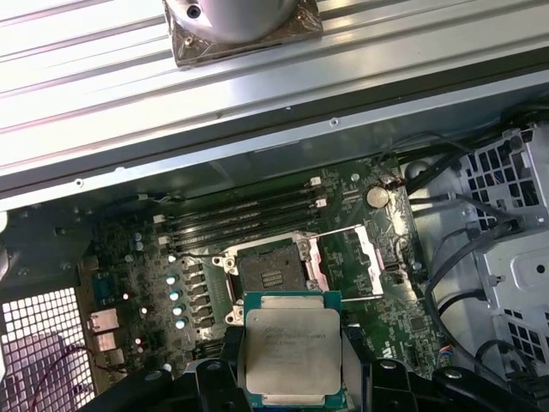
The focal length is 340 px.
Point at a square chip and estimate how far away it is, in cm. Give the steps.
Position in the image: (275, 270)
Opposite edges: (240, 279), (302, 266)
Apparent span = √((302 - 240)² + (279 - 266)²) = 63 px
Physical span ≈ 5.8 cm
Distance = focal length · physical span / apparent span = 340 · 5.8 / 63 = 31.3 cm
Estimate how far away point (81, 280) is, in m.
0.295
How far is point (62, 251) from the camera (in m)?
0.248
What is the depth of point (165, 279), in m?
0.317
